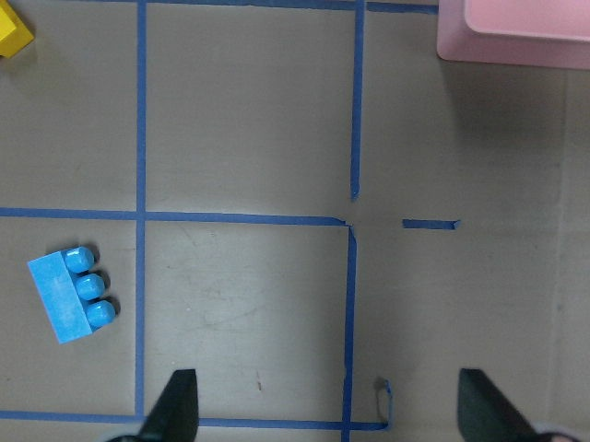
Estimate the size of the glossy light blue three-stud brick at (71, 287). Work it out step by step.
Real span ≈ 9.5 cm
Edge pixels: (57, 251), (89, 334)
Span in the image = sqrt((89 - 57)^2 + (334 - 251)^2) = 89 px
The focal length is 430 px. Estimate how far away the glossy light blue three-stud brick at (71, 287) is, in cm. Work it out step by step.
Depth = focal length * real span / span in the image = 430 * 9.5 / 89 = 45.9 cm
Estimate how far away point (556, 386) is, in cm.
50.4
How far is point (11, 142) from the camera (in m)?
0.475
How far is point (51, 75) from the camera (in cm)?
47.2
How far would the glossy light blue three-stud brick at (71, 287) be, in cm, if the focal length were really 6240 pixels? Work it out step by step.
Depth = focal length * real span / span in the image = 6240 * 9.5 / 89 = 666.1 cm
